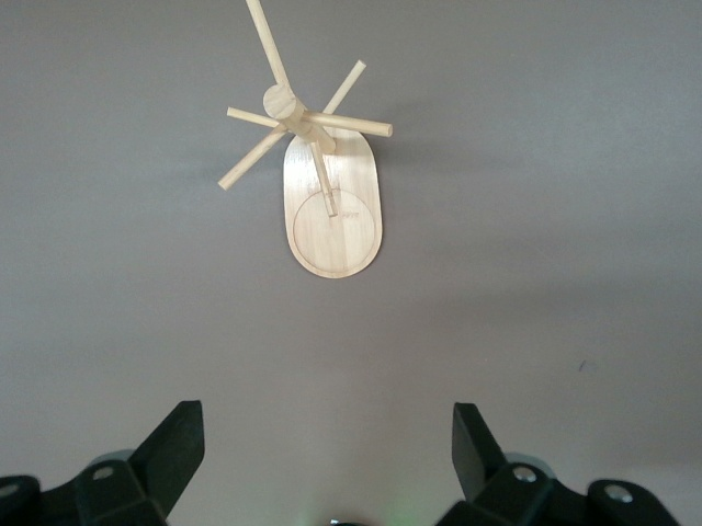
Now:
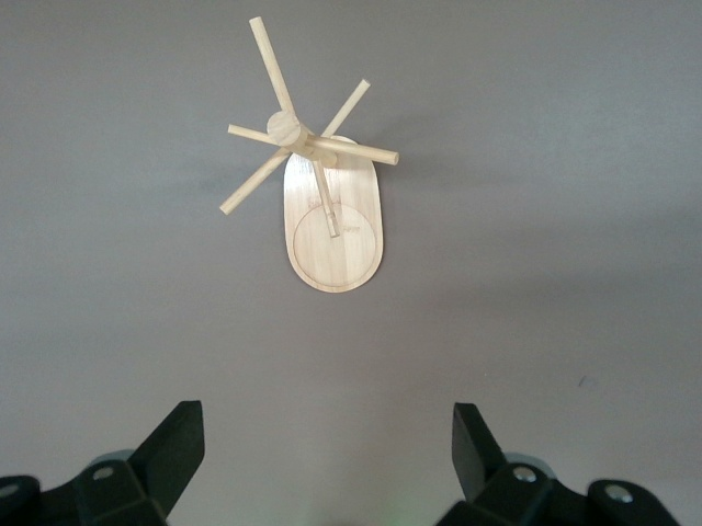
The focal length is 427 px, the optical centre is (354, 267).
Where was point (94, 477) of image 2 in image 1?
on the gripper
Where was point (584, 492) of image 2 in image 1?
on the gripper
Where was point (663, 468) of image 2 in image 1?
[664, 453]
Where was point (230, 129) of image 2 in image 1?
[229, 112]
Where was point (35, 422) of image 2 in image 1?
[40, 410]
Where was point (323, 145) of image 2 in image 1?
[319, 120]
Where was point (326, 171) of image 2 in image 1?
[325, 157]
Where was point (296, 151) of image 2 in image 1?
[293, 128]
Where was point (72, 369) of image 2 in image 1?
[76, 357]
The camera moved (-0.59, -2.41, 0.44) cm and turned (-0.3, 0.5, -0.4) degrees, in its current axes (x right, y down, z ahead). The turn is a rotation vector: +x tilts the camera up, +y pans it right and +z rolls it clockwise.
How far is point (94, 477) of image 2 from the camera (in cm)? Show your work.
Match in image 1: it moves with the camera, so can't triangulate
Estimated depth ~ 10.2 cm
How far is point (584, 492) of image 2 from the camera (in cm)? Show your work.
Match in image 1: it moves with the camera, so can't triangulate
Estimated depth ~ 63.4 cm
